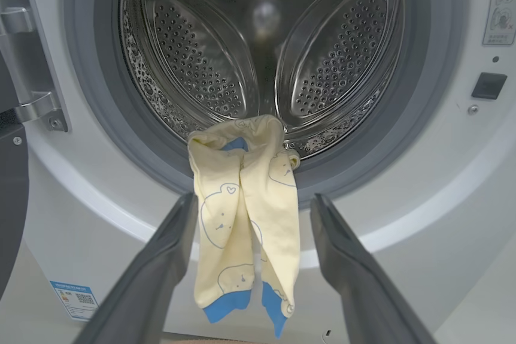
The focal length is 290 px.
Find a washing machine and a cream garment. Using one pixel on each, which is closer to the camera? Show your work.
Washing machine: at (431, 60), depth ≈ 23.4 cm
Cream garment: at (243, 163), depth ≈ 33.7 cm
Compare the depths: 23.4 < 33.7
Closer: washing machine
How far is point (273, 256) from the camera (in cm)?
30.6
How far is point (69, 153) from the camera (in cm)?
31.0
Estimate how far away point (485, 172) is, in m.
0.271
